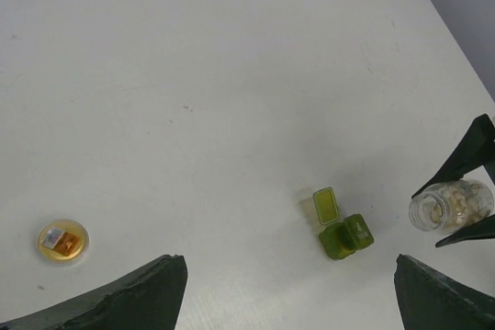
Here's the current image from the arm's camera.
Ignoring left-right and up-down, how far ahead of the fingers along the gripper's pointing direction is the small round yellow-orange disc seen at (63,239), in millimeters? 98 mm.
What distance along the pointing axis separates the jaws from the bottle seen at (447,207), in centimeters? 13.7 cm.
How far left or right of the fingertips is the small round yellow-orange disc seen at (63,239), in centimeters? Left by 19.4 cm.
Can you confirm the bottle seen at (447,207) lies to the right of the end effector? Yep.
